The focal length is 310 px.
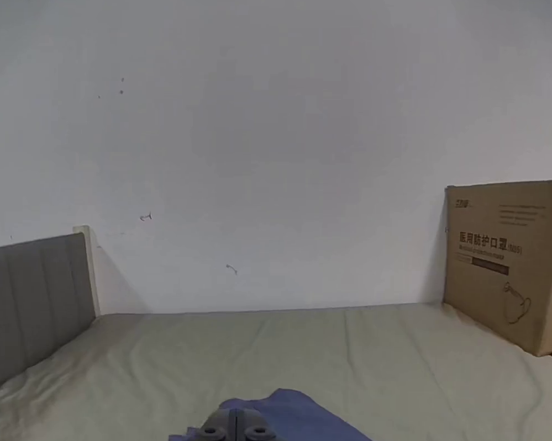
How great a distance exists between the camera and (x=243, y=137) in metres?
1.20

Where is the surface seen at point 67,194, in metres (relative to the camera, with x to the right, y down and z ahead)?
(-0.881, -0.148, 1.148)

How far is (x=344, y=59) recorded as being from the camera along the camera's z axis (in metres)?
1.20

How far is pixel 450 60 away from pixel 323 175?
2.813ft

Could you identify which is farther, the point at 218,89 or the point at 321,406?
the point at 218,89

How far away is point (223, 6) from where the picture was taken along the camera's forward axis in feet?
3.84

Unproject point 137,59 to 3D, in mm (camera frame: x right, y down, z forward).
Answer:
(-556, -714, 1155)

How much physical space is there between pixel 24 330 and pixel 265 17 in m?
1.45

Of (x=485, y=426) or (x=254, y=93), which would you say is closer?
(x=485, y=426)

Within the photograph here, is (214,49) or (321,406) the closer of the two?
(321,406)

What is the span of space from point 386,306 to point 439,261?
1.069 ft

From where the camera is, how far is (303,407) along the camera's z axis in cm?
52.9

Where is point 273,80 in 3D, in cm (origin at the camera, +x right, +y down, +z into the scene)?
(0.1, -56.4, 119.2)

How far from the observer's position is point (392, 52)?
120.9 centimetres

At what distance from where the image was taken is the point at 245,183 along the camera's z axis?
3.944ft

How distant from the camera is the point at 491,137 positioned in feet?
4.09

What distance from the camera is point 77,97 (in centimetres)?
113.8

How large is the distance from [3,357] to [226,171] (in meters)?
0.98

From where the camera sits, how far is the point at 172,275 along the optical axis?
3.906 feet

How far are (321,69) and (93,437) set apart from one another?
4.539 feet

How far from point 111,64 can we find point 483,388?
169.0cm
